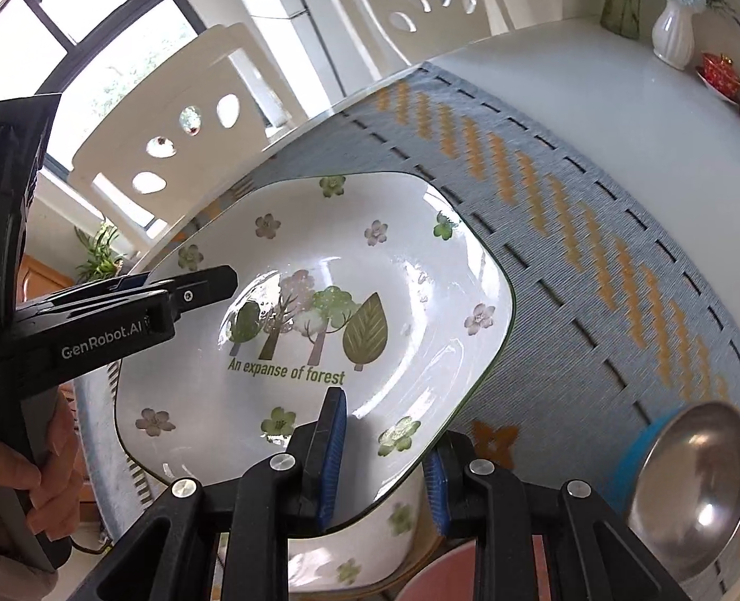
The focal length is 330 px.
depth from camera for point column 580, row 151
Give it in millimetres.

approximately 255 millimetres

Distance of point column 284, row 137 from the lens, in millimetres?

approximately 379 millimetres

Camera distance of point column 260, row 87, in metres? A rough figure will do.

approximately 0.41 metres

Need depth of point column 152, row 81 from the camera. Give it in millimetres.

approximately 321 millimetres

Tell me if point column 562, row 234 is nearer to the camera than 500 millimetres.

yep

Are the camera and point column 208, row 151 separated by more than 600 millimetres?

nope

